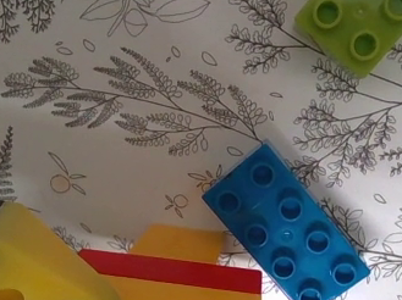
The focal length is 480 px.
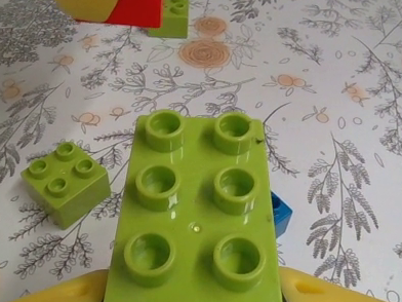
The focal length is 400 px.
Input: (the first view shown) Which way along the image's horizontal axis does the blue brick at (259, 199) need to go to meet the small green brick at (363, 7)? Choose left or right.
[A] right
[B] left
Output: A
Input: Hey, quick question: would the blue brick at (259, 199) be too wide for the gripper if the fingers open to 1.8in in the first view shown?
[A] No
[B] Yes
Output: A
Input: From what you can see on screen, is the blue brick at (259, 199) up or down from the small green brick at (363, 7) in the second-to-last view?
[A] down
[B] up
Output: A
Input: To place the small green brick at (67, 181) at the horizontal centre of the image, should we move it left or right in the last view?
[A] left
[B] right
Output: B
